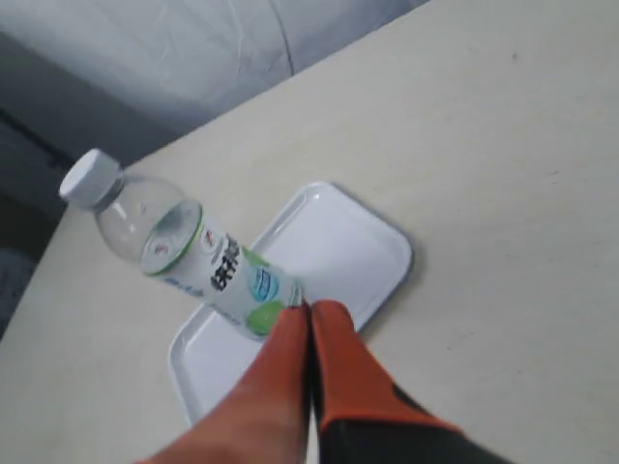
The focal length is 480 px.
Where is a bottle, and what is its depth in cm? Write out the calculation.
Pixel: (153, 227)
Opposite edges: (157, 278), (202, 210)
Span in pixels = √((202 - 157)² + (278 - 210)²) = 82 px
Physical span ≈ 6.3 cm
Depth = focal length × physical span / span in pixels = 480 × 6.3 / 82 = 36.9 cm
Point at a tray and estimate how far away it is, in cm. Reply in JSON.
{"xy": [349, 256], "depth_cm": 45.5}
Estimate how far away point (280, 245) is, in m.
0.532
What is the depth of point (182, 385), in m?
0.497
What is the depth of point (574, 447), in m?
0.268
